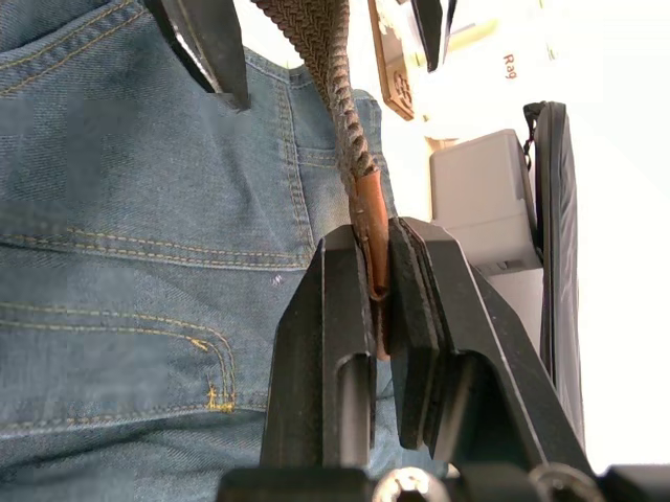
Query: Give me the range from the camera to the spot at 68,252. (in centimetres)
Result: About 15.5 cm.
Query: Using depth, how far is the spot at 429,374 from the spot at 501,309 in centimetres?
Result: About 1.6 cm.
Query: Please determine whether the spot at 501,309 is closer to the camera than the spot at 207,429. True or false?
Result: True.
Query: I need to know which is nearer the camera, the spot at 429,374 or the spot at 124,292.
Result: The spot at 429,374.
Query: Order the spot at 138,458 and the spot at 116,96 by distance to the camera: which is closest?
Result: The spot at 138,458.
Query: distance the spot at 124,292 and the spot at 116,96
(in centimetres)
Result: About 9.1 cm.
